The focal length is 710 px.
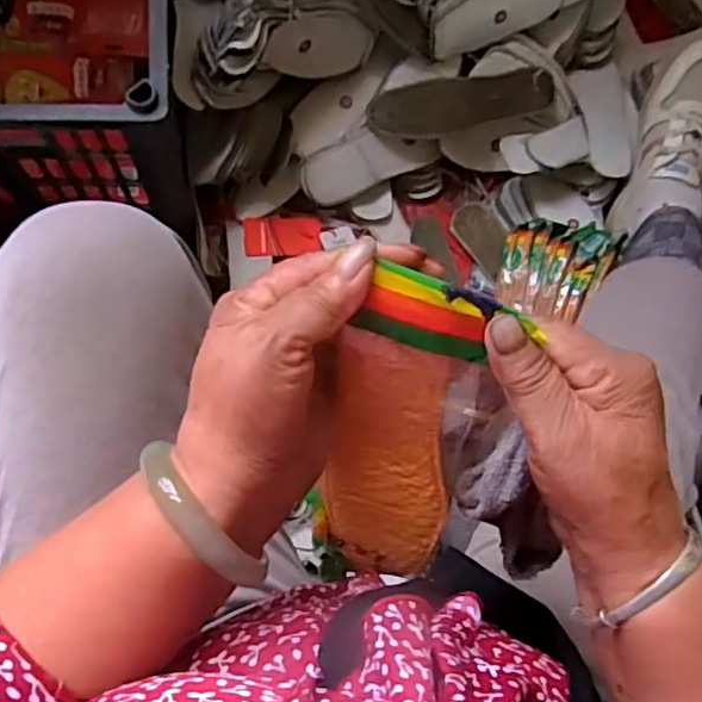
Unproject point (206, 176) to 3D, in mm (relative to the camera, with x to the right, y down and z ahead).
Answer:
(-162, -186, 834)

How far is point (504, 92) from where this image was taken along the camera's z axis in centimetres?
90.4

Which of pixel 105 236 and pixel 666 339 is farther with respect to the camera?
pixel 666 339

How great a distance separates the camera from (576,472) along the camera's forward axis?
0.890 feet

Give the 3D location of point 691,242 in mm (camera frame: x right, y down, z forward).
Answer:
(367, -109, 793)

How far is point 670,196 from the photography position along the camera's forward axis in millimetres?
842

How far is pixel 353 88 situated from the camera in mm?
915

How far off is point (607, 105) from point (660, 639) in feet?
2.821

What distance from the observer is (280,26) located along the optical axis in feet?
2.589

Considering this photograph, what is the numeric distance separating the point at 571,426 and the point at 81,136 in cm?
57.4

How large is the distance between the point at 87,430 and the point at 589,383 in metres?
0.258

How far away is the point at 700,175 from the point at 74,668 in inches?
32.93

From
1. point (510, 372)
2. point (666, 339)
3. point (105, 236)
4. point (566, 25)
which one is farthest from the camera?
point (566, 25)

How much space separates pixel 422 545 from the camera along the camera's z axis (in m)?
0.368

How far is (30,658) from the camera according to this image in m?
0.259

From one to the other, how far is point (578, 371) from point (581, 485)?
0.151 ft

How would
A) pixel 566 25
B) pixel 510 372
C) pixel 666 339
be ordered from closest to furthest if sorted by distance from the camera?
pixel 510 372
pixel 666 339
pixel 566 25

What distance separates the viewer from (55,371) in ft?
1.240

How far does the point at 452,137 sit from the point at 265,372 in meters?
0.700

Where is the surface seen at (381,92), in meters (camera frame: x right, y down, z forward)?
(0.037, -0.297, 0.900)

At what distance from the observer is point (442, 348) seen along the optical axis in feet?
0.978

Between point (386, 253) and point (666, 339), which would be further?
point (666, 339)
